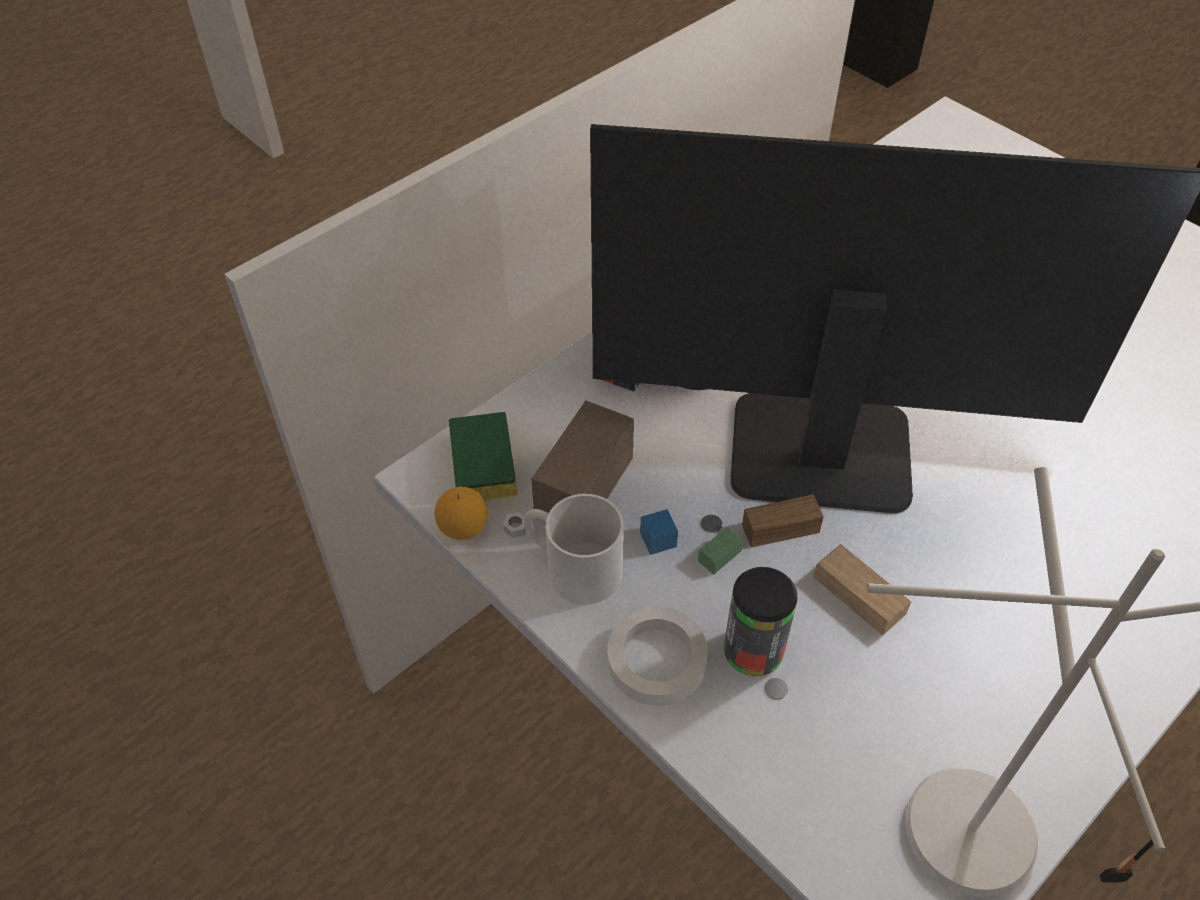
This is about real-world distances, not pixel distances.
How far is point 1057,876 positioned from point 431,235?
4.949 ft

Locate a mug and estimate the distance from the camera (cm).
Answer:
[582,535], 132.5 cm

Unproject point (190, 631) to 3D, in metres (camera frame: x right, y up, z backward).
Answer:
(-0.820, -0.363, -2.274)

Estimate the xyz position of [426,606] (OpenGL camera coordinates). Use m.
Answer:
(-0.326, -0.294, -2.135)

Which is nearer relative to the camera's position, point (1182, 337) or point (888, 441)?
point (888, 441)

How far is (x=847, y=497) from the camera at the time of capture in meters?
1.37

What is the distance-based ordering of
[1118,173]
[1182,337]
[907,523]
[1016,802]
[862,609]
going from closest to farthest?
[1118,173] → [1016,802] → [862,609] → [907,523] → [1182,337]

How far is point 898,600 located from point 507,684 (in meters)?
1.11

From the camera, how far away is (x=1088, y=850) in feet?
6.54

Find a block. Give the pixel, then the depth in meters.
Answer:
[720, 550], 1.305 meters

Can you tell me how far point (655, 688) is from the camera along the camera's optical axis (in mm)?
1196

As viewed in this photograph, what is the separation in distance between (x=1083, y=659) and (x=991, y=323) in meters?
0.48

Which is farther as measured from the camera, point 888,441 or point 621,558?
point 888,441

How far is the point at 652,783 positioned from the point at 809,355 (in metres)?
1.07

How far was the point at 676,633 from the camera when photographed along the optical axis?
125.8cm

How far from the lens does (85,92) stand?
11.320 feet

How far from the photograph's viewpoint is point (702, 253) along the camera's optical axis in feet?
3.92

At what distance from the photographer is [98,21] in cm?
370.3

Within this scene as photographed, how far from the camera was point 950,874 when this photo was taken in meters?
1.08
